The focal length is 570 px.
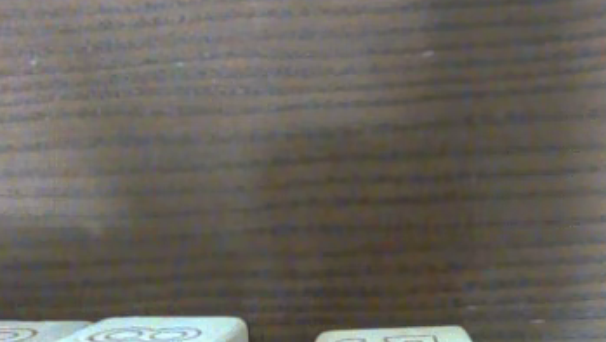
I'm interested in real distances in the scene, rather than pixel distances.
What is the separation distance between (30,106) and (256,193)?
0.160ft

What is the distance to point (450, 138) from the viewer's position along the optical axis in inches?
4.36

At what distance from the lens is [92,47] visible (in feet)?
0.400

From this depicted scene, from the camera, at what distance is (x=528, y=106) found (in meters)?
0.109

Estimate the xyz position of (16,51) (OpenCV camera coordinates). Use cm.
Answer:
(-5.7, -2.4, 12.4)

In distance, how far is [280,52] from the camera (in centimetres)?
11.6

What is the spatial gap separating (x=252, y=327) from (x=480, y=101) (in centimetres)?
6.4

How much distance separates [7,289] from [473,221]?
0.096 meters

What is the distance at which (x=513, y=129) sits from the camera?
0.357ft

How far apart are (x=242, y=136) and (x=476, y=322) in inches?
2.37

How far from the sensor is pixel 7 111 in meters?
0.124

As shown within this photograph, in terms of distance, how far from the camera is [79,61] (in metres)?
0.122

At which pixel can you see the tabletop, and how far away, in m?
(518, 117), 0.109 m

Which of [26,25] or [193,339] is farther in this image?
[26,25]

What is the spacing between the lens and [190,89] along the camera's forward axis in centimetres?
11.9

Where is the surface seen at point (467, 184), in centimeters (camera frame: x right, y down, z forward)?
(3.3, 0.3, 11.0)

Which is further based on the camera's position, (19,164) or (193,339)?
(19,164)

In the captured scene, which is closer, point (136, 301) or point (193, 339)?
point (193, 339)
